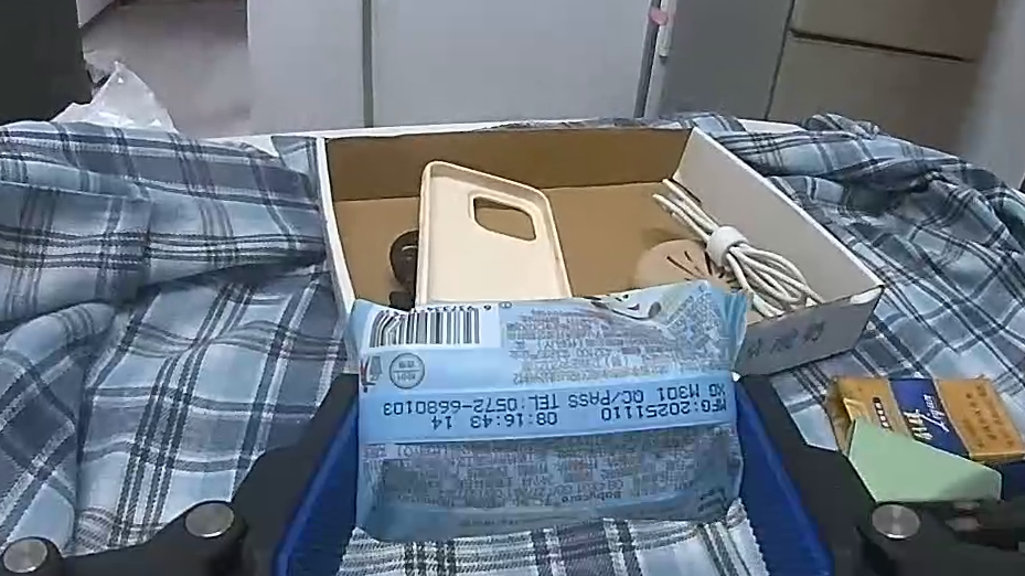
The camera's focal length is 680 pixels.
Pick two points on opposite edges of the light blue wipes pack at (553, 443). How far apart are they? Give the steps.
Actual size ≈ 3.8 cm
Edges: (545, 301), (558, 525)
Apparent size = √((558 − 545)² + (525 − 301)²) = 224 px
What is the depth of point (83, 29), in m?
2.910
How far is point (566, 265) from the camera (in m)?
0.349
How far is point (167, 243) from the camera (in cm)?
26.8
